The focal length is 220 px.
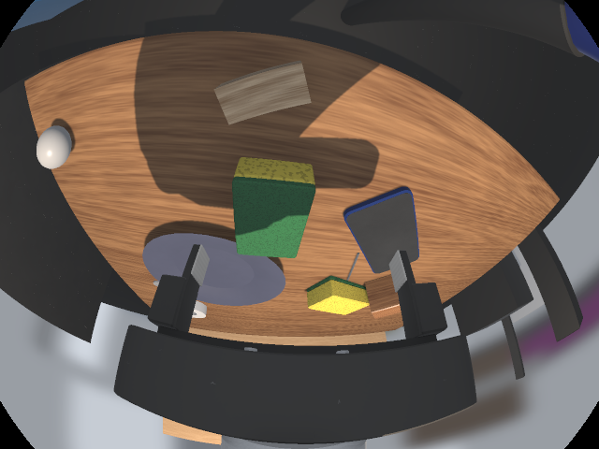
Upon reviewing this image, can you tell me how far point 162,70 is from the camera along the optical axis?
97mm

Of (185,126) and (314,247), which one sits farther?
(314,247)

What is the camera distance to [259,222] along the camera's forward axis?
166 mm

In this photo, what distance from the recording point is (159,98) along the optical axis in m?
0.111

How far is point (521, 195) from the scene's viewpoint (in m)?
0.192

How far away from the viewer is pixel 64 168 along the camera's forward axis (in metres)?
0.131

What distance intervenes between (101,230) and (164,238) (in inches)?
5.14

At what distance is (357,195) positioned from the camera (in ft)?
0.627

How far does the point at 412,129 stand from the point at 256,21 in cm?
94.8

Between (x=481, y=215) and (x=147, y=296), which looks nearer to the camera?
(x=481, y=215)

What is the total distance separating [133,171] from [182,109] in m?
0.084

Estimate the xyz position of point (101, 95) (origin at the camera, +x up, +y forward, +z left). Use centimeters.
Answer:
(9.9, 9.5, 15.3)

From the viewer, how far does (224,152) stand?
15.2 cm

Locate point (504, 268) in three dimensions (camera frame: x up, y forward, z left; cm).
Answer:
(-22.4, 72.5, -102.8)

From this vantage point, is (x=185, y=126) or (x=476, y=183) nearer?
(x=185, y=126)

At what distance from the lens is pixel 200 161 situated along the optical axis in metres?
0.156

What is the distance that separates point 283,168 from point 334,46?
0.944 m
